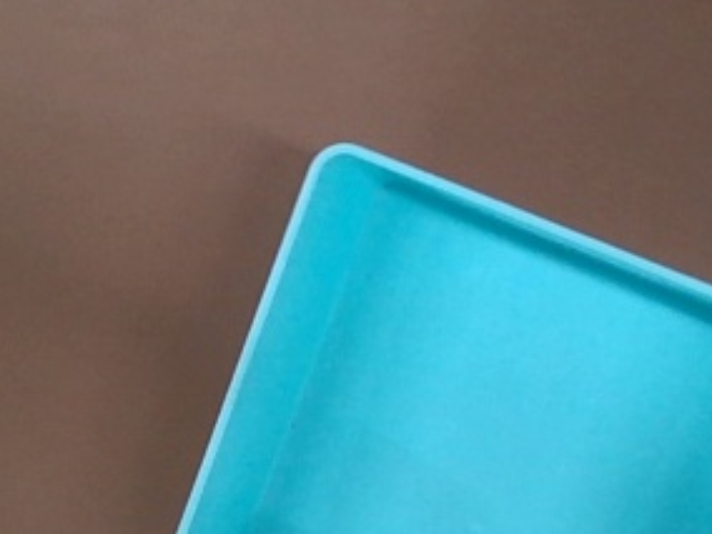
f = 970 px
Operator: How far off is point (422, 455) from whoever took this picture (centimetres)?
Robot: 48.4 centimetres.
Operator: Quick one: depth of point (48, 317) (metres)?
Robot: 0.514 metres.
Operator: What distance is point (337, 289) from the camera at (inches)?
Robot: 18.8 inches.
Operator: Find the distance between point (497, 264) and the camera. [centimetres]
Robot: 47.0 centimetres.
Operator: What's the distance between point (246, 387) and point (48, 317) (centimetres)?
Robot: 16.4 centimetres.
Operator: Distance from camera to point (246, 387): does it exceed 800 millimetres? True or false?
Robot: False.
